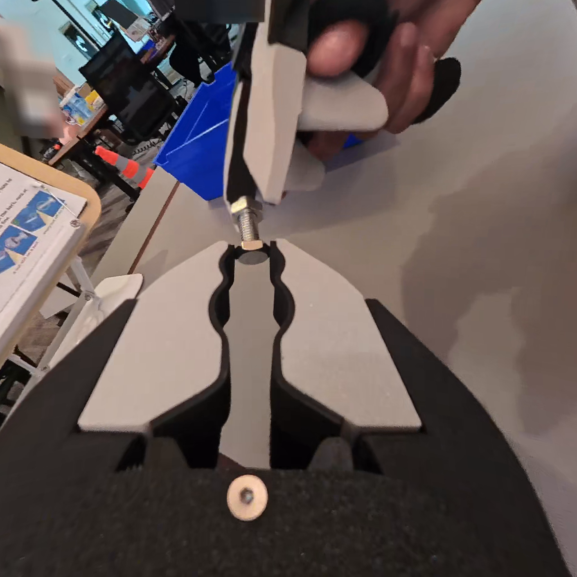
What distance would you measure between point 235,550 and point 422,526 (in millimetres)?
26

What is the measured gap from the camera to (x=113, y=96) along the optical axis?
2294mm

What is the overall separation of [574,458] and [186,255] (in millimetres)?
424

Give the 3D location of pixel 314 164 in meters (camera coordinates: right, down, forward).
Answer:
(0.013, -0.075, 0.193)

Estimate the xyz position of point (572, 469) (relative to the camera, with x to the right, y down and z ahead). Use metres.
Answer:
(0.122, 0.078, 0.167)

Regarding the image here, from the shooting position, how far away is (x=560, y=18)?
31.0 cm

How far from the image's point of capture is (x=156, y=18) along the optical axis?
346.5cm

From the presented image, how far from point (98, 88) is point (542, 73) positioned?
2.83 meters

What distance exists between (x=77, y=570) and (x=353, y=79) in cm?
16.9

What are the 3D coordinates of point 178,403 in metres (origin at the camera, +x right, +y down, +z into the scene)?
(-0.023, 0.023, 0.066)

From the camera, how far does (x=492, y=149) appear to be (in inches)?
10.86

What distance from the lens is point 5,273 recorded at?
1.158ft

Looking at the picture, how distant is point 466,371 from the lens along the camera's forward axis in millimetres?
207

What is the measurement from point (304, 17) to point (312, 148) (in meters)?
0.07

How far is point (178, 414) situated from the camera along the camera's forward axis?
65 mm

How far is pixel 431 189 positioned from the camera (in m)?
0.29

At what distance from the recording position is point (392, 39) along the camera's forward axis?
0.528ft
